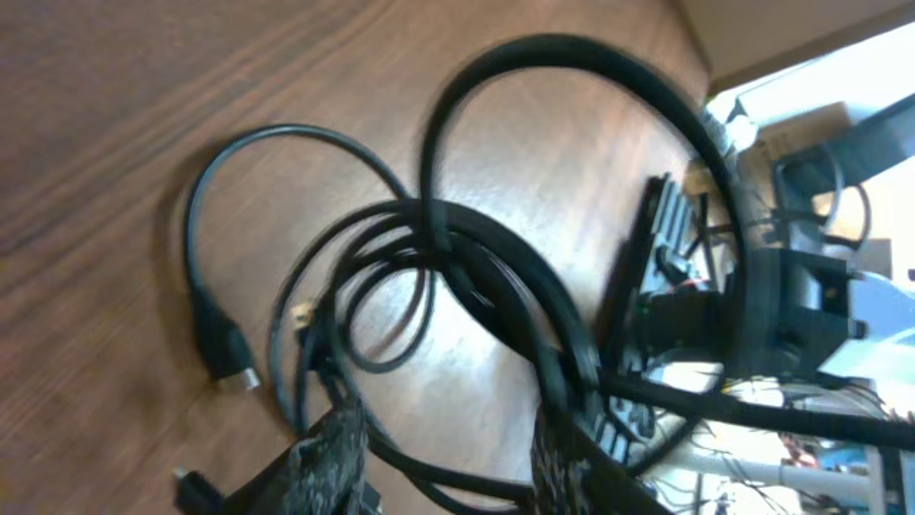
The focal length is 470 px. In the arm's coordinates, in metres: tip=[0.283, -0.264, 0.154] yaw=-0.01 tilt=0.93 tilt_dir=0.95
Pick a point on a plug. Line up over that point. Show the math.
Plug: pixel (223, 348)
Spot straight below the gripper: (244, 395)
Error right in the image ≈ -0.014 m
Error up in the image ≈ 0.022 m
Image right, in the arm's axes = (cos(yaw), sin(yaw)) = (cos(-0.01), sin(-0.01)) = (1.000, -0.010)
Image up, in the arm's axes = (-sin(yaw), cos(yaw)) = (0.010, 1.000)
Move = error right × image right + error up × image up = -0.014 × (1.000, -0.010) + 0.022 × (0.010, 1.000) = (-0.014, 0.022) m
Goal = tip + move = (0.283, -0.264) + (-0.014, 0.022) = (0.269, -0.242) m
Length of the move = √((-0.014)² + 0.022²) = 0.026 m
Already lined up (within 0.02 m)? 0.026 ≥ 0.02, so no
